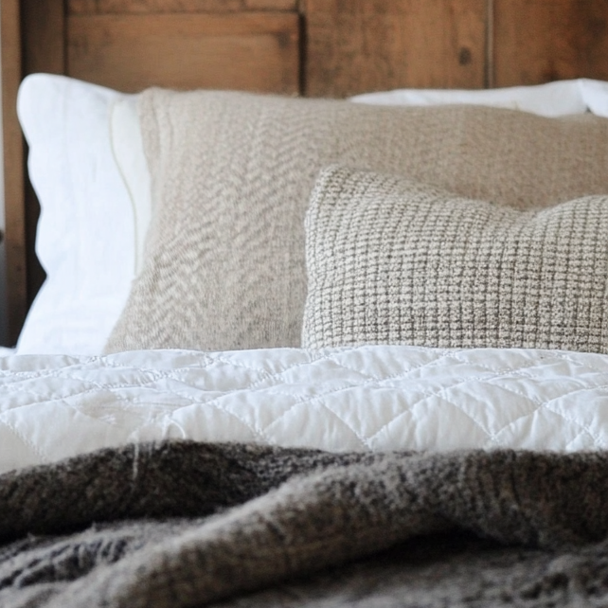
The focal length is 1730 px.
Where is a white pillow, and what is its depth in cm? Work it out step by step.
Location: (78, 213)
Endpoints: (73, 78), (80, 352)
Size in the image = √((80 − 73)² + (352 − 78)²) = 274 px
True size ≈ 37.5 cm
Distance from the camera = focal length × true size / size in the image = 1730 × 37.5 / 274 = 236.8 cm
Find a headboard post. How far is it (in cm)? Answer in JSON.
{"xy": [10, 115], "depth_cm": 255.6}
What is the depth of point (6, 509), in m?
1.47
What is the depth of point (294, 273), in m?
2.01
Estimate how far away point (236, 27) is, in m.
2.55
